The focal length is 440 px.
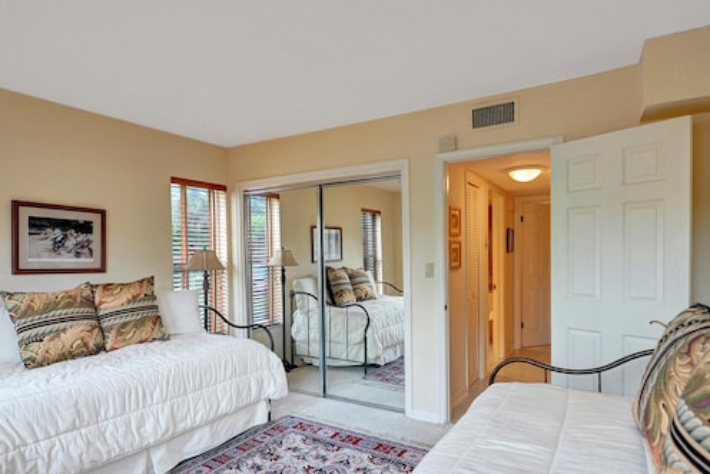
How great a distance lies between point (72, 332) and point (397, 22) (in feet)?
8.94

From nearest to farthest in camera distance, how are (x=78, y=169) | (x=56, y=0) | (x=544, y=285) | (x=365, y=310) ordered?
(x=56, y=0) < (x=78, y=169) < (x=365, y=310) < (x=544, y=285)

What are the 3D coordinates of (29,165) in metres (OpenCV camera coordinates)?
(-2.37, -0.52, 3.15)

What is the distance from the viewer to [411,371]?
3633 millimetres

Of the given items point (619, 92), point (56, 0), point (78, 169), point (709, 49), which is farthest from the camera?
point (78, 169)

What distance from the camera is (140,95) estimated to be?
319 cm

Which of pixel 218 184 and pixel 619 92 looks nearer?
pixel 619 92

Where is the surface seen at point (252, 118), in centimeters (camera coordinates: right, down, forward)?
(-88, -101, 375)

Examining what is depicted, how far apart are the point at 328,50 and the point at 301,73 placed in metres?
0.37

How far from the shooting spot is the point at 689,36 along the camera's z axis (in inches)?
95.0

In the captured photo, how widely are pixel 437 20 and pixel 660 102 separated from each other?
1332 millimetres

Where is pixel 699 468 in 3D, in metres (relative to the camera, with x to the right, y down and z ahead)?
(0.69, 0.47, 0.88)

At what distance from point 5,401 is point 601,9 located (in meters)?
3.44

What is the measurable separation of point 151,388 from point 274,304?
76.5 inches

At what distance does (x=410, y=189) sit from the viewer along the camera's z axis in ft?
12.1

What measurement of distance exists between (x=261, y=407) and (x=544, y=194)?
15.6 feet

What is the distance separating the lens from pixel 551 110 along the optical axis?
3.11m

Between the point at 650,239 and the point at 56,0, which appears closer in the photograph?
the point at 56,0

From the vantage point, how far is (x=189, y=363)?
2796 millimetres

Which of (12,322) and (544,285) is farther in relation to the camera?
(544,285)

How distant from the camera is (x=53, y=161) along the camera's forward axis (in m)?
3.28

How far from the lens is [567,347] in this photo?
282cm

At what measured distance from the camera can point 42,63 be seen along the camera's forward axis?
2641 mm
